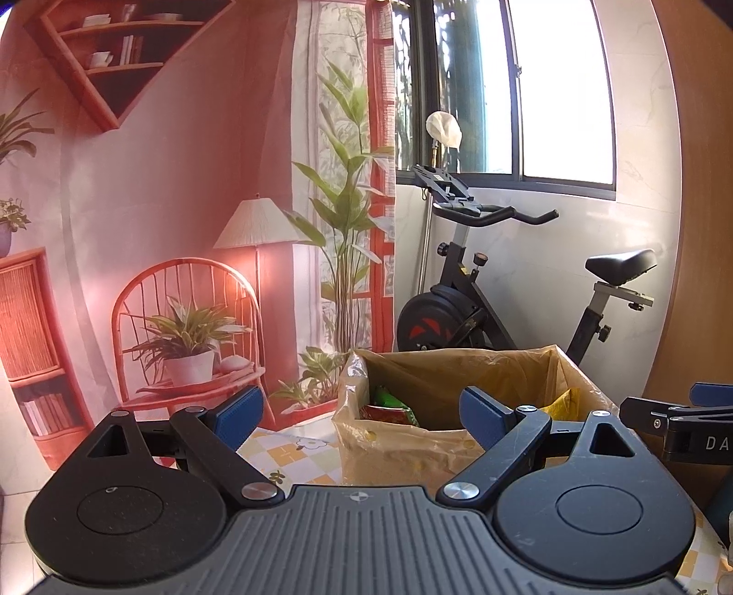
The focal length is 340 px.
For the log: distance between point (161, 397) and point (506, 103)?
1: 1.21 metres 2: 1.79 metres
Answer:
2
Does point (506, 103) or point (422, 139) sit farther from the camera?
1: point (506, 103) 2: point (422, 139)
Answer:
2
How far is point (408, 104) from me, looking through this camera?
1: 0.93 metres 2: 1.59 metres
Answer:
2
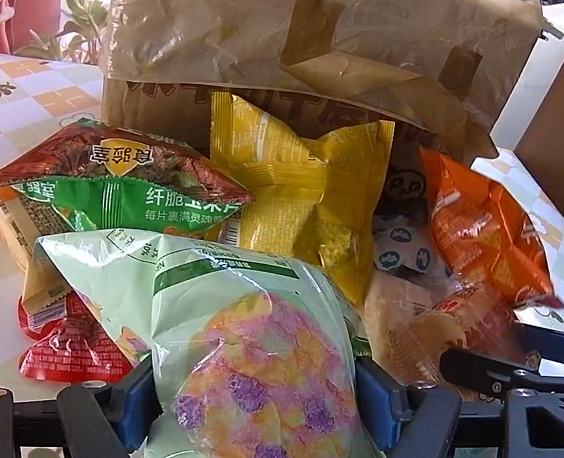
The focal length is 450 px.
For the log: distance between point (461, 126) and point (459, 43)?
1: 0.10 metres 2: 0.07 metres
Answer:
2
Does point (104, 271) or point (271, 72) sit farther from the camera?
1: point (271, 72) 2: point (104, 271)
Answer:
1
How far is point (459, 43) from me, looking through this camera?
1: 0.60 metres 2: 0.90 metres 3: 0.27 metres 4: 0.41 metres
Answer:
3
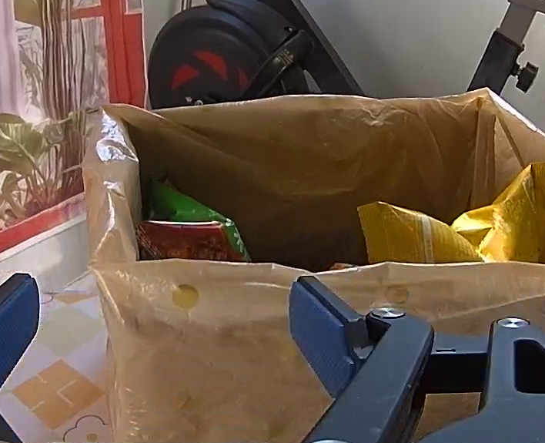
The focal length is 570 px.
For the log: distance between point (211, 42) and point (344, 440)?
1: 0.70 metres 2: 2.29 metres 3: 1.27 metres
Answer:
3
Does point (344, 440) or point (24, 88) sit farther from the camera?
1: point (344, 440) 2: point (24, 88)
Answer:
2
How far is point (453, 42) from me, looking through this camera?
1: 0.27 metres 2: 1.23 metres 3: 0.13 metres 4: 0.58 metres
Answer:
2
